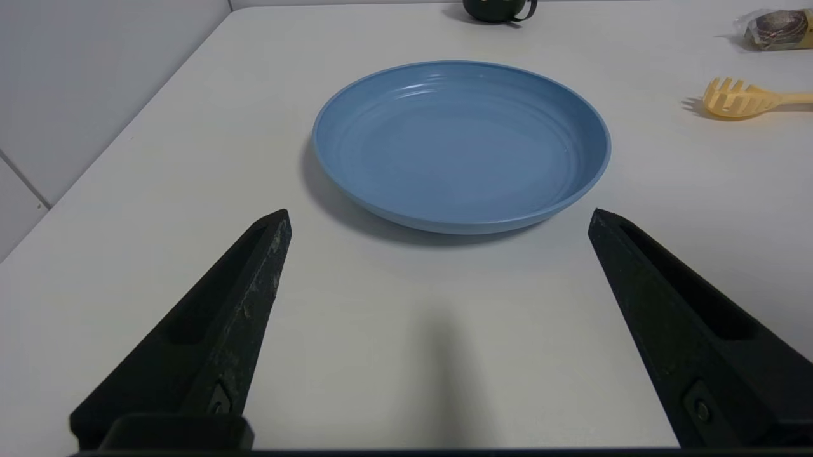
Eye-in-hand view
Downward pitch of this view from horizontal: 45 degrees
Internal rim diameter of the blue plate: 18.8 centimeters
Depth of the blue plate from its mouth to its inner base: 2.1 centimeters
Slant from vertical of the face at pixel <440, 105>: 85 degrees
